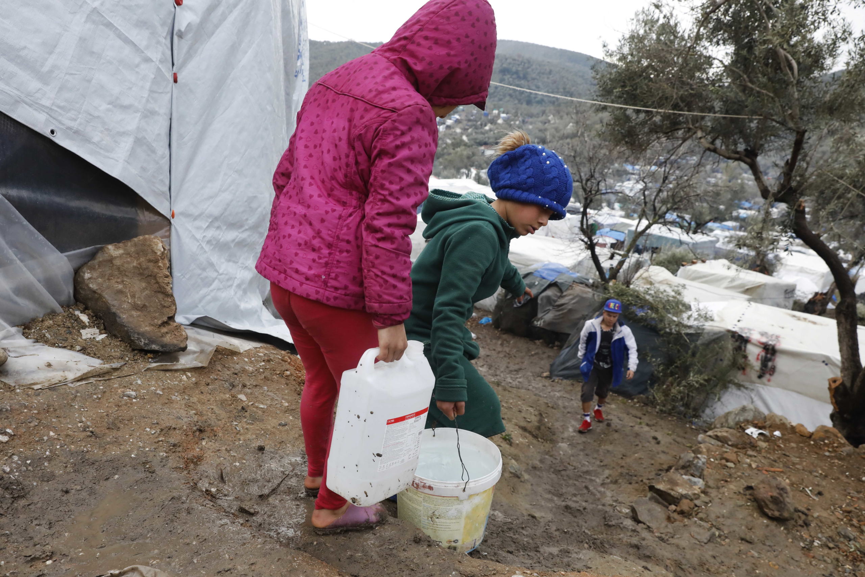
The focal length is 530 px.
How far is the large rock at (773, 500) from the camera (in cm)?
356.2
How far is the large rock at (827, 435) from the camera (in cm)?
515.6
